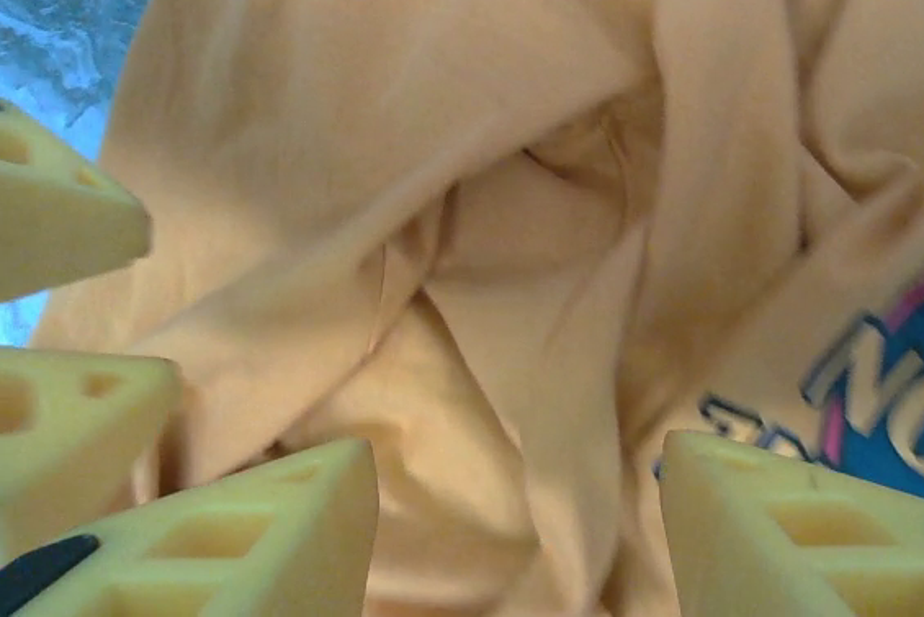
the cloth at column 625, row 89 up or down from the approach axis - up
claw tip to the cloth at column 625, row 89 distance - 0.095 m
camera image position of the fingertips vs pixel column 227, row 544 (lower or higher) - higher
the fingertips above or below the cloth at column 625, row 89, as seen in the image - below
